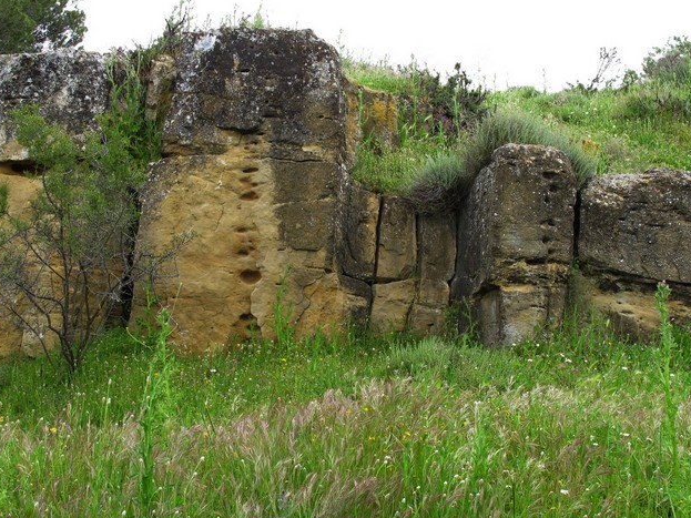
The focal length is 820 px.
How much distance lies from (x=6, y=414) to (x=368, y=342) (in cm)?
320

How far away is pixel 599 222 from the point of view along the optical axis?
7.56 m

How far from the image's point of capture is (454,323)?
787cm

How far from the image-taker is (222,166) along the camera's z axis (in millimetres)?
7617

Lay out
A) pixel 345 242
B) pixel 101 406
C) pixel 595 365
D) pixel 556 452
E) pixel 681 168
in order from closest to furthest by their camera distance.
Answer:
pixel 556 452 < pixel 101 406 < pixel 595 365 < pixel 345 242 < pixel 681 168

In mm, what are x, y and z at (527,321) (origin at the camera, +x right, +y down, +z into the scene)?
(1564, 534, 7085)

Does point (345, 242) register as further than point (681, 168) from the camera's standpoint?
No

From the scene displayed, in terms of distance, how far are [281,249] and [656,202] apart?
3455 millimetres

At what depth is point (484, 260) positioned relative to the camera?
7295 mm

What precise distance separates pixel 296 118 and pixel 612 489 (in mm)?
4920

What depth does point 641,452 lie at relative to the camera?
13.4 feet

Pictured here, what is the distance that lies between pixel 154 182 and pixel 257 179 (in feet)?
3.14

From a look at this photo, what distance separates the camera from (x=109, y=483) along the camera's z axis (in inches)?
134

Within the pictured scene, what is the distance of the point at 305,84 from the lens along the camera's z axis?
7.80m

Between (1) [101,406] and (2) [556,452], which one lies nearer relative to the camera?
(2) [556,452]

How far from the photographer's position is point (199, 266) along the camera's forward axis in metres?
7.44

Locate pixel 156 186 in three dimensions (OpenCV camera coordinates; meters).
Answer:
(-1.74, -0.67, 7.57)

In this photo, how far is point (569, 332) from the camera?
23.8ft

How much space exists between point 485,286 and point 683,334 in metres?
1.79

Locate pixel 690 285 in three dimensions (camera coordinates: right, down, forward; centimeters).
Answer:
(311, 24, 743)

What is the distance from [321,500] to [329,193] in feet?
14.9

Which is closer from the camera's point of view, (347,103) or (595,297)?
(595,297)

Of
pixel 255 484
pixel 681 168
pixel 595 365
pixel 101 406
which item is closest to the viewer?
pixel 255 484
